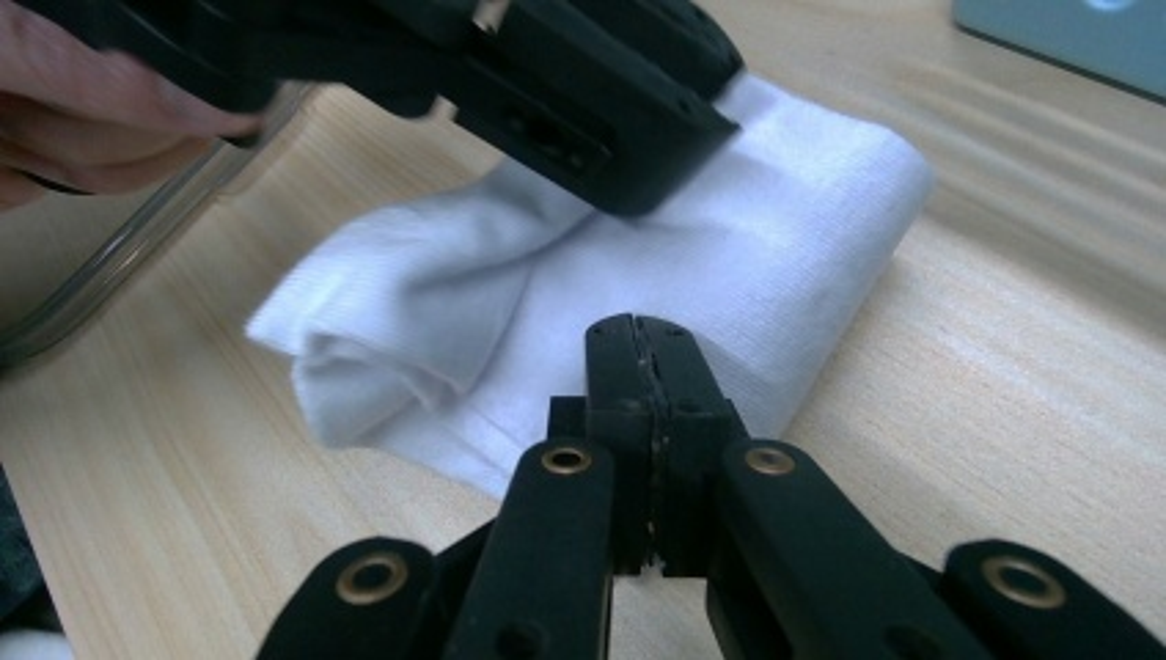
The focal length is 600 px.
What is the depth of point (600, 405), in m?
0.074
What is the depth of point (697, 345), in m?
0.088
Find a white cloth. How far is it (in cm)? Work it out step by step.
Location: (427, 317)
Endpoints: (308, 421), (925, 195)
Size in pixels = √((925 − 308)² + (421 − 195)²) = 657 px
True size ≈ 10.5 cm
Distance = focal length × true size / size in pixels = 600 × 10.5 / 657 = 9.6 cm
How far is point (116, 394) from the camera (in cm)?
18.0
